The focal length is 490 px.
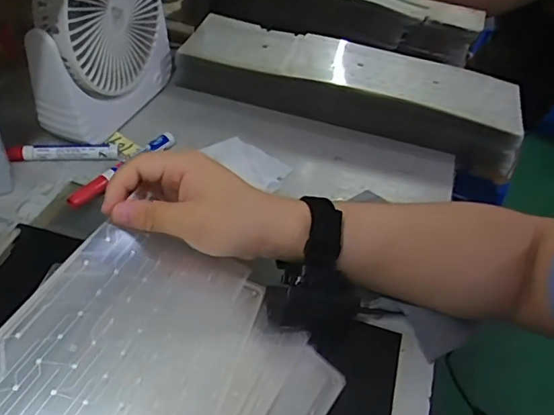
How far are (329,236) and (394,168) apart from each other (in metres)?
0.255

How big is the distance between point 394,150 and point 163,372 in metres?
0.413

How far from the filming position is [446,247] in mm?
403

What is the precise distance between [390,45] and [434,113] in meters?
0.207

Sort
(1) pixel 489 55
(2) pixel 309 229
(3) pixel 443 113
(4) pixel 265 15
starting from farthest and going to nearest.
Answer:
(1) pixel 489 55
(4) pixel 265 15
(3) pixel 443 113
(2) pixel 309 229

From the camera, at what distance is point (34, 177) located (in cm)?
51.4

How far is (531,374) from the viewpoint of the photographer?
699mm

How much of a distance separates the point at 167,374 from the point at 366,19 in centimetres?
59.6

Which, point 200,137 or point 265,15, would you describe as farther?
point 265,15

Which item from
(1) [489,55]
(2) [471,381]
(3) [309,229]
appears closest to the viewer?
(3) [309,229]

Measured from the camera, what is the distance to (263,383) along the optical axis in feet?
1.099

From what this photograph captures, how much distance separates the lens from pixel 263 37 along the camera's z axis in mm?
663

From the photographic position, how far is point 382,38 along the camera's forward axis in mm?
744

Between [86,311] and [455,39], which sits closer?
[86,311]

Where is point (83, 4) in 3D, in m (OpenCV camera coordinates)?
(-0.189, -0.198, 0.475)

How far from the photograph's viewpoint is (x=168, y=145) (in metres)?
0.562

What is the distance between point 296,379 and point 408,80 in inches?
16.27

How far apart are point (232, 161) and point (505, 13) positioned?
0.673 m

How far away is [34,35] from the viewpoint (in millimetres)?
460

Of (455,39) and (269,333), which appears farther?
(455,39)

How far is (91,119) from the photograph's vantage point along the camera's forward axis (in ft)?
1.757

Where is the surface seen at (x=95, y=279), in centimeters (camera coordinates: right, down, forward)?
(-12.2, 4.9, 32.7)

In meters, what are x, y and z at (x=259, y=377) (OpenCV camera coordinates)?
(-0.012, 0.117, 0.337)
